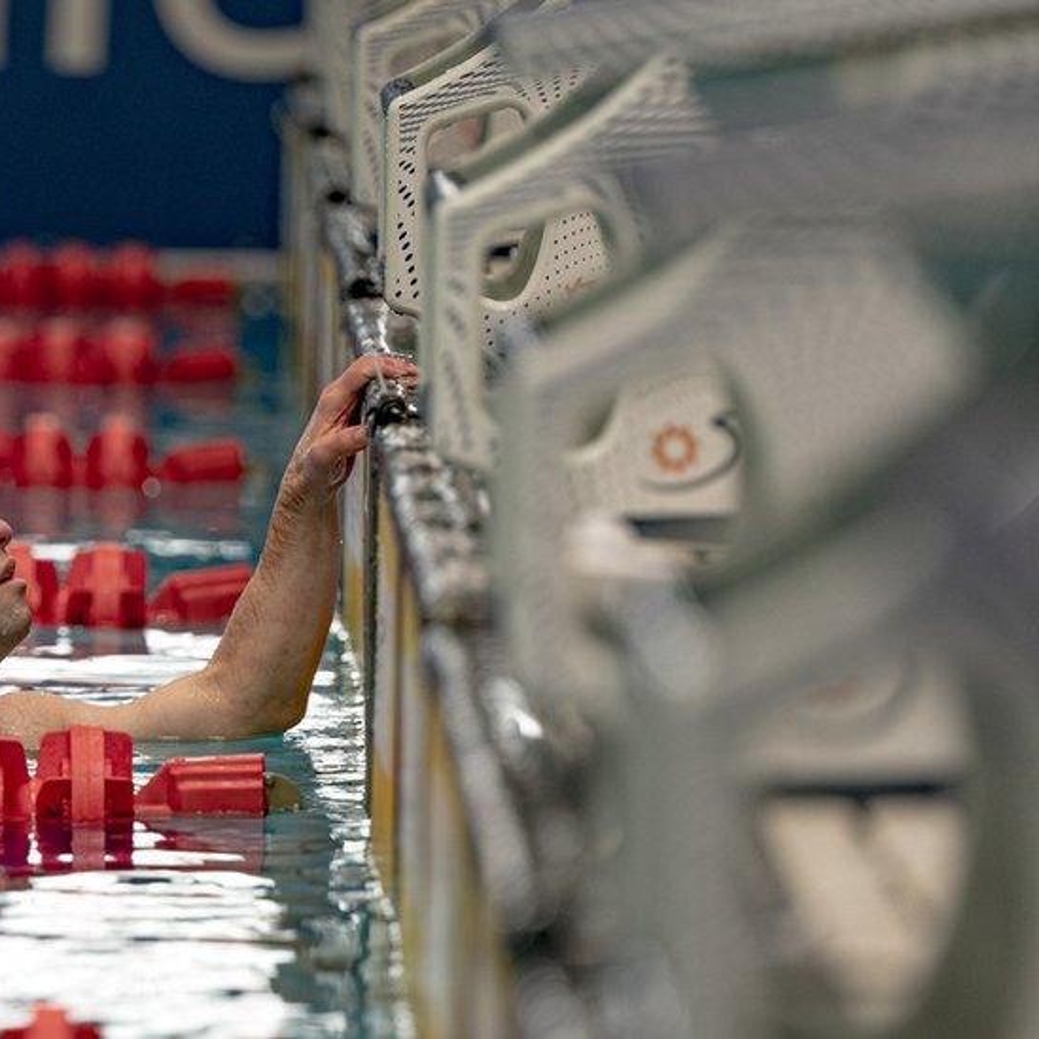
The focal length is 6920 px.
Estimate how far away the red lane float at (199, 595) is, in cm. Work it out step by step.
Edge pixels: (148, 601), (243, 590)
Physical span ≈ 20.8 cm
Span in the image = sqrt((243 - 148)^2 + (601 - 590)^2) = 96 px
Depth = focal length * physical span / span in the image = 6920 * 20.8 / 96 = 1499.3 cm
